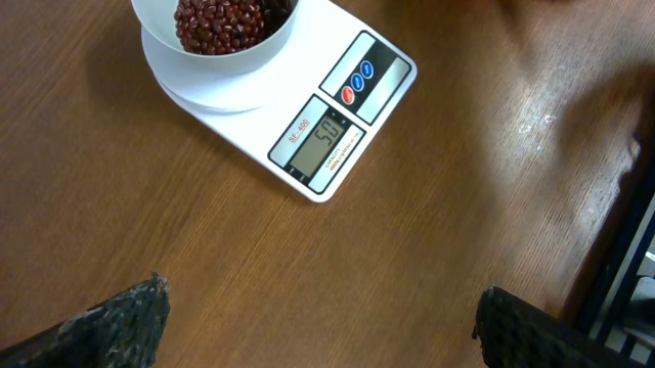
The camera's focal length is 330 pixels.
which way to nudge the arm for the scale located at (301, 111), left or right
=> Relative to the gripper, the scale located at (301, 111) is on the left.
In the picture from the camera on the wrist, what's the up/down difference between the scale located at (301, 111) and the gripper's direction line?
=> For the arm to point straight at the scale located at (301, 111), its up/down shift in the gripper's own frame is 0.4 cm up.
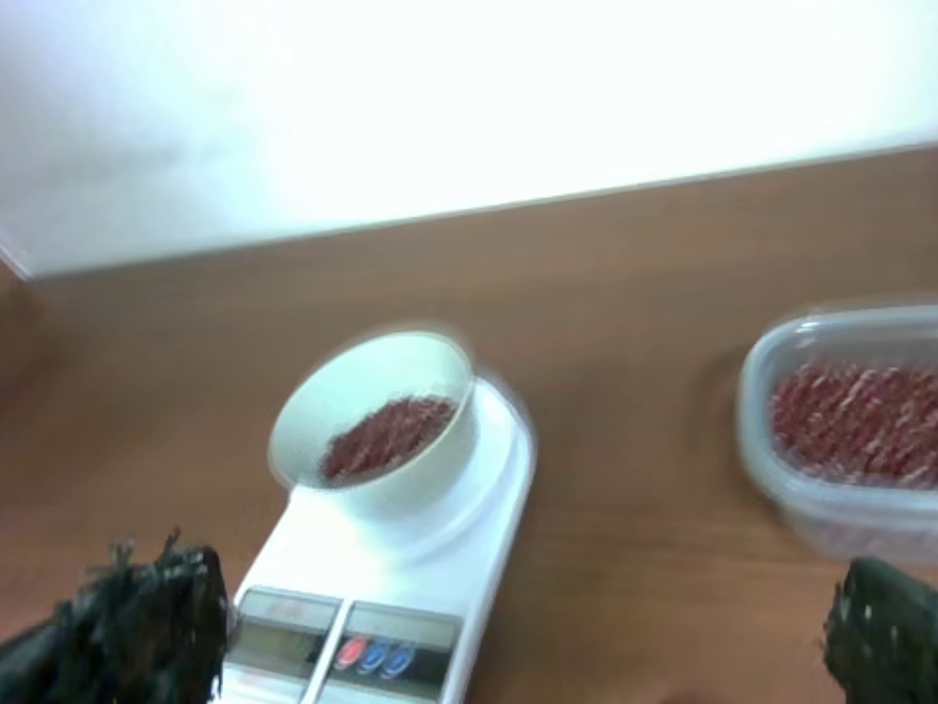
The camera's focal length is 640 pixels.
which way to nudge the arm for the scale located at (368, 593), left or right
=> Relative to the gripper, the scale located at (368, 593) is on the left.
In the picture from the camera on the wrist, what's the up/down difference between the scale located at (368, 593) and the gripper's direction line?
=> For the arm to point straight at the scale located at (368, 593), its up/down shift in the gripper's own frame is 18.9 cm down.
